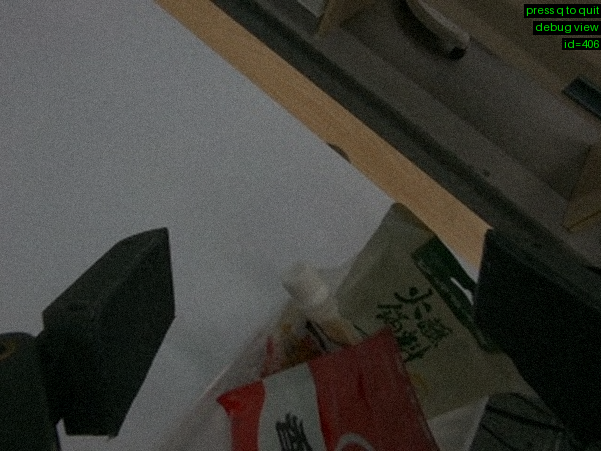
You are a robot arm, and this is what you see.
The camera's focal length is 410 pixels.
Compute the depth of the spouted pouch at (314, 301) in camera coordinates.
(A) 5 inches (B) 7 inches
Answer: B
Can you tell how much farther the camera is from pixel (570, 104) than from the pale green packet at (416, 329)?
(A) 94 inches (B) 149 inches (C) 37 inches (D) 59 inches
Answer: C
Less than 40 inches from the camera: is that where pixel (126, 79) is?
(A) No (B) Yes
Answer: B
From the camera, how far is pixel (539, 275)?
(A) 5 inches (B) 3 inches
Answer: B
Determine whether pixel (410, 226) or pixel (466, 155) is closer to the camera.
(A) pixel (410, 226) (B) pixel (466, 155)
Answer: A
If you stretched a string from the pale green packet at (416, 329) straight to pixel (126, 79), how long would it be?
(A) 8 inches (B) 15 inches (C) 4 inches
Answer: B
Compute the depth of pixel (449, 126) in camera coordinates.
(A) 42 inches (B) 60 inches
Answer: B
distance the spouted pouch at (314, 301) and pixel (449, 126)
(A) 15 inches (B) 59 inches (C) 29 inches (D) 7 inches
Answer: B
